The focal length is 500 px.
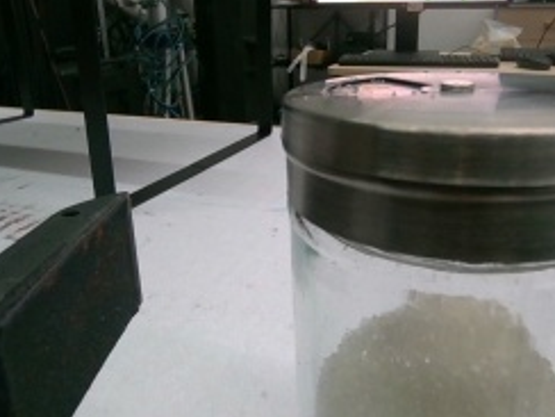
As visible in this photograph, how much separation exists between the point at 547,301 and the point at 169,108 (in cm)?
248.9

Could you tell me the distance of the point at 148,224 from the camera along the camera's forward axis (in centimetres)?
28.1

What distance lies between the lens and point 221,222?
281mm

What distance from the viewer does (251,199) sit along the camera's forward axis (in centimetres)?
31.2

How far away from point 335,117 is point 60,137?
1.577 ft

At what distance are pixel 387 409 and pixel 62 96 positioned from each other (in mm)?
1557

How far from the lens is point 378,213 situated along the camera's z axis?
5.1 centimetres

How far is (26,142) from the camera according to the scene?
1.551 ft

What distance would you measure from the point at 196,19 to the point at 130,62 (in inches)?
21.69

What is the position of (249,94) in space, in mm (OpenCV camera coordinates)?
(-145, -607, 2627)

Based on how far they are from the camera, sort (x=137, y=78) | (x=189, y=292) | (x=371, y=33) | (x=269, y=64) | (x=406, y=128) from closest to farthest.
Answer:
1. (x=406, y=128)
2. (x=189, y=292)
3. (x=269, y=64)
4. (x=137, y=78)
5. (x=371, y=33)

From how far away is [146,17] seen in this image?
2434mm

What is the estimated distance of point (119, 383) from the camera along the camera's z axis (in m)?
0.17

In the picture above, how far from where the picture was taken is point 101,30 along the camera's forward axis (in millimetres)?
2486

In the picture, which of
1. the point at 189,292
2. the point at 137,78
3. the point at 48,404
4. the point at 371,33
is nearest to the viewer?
the point at 48,404

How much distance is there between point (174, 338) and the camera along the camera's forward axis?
18.5 cm

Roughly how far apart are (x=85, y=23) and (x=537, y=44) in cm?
196.1

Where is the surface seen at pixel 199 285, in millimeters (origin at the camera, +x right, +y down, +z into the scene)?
(-33, 33, 218)

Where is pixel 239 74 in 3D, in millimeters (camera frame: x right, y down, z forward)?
(-189, -698, 2558)

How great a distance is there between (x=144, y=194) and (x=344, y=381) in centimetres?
27.3

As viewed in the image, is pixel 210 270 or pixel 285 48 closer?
pixel 210 270

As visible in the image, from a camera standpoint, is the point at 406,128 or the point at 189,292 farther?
the point at 189,292

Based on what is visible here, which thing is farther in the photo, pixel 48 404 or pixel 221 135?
pixel 221 135
